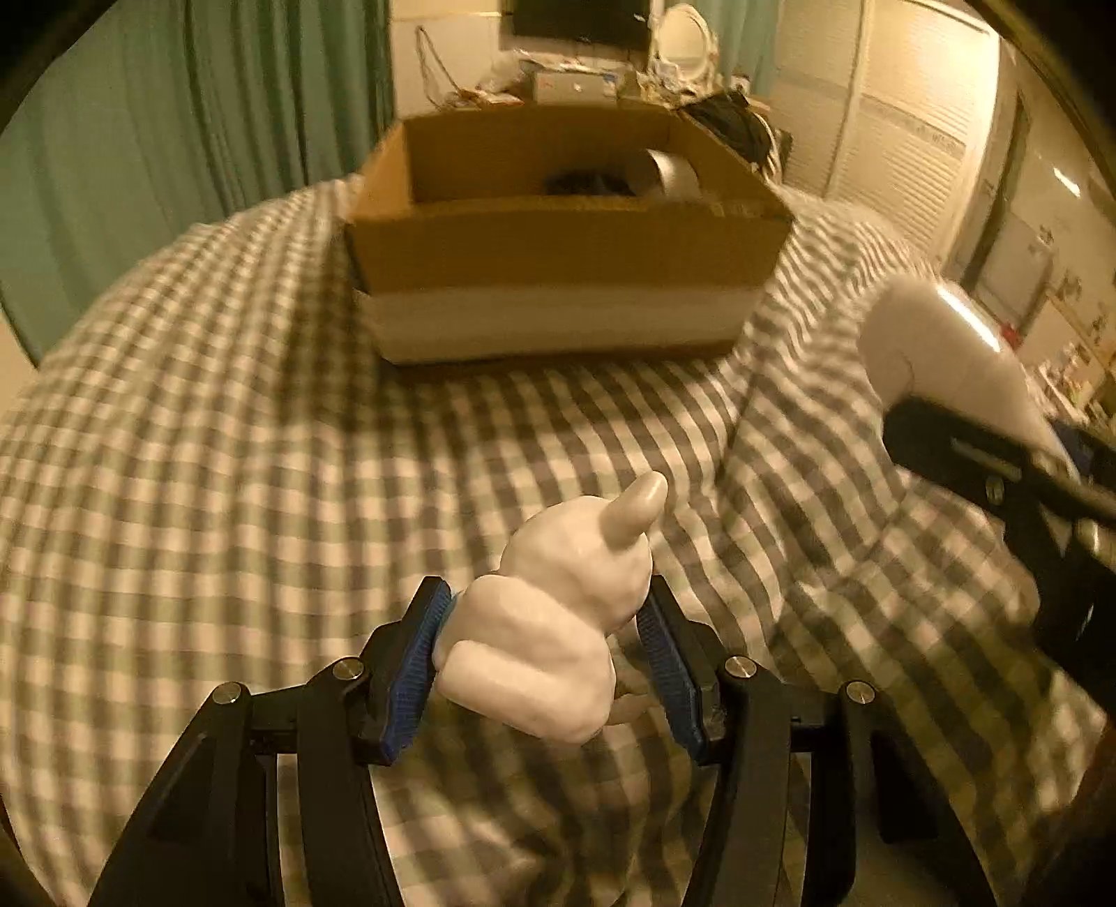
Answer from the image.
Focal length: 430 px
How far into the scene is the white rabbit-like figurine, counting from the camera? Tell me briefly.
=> It's roughly 93mm from the lens.
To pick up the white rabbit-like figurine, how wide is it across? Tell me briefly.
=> Maybe 36mm.
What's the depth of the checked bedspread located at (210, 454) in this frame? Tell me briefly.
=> Roughly 149mm.
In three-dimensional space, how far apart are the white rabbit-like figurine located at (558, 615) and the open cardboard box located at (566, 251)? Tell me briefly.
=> ~149mm
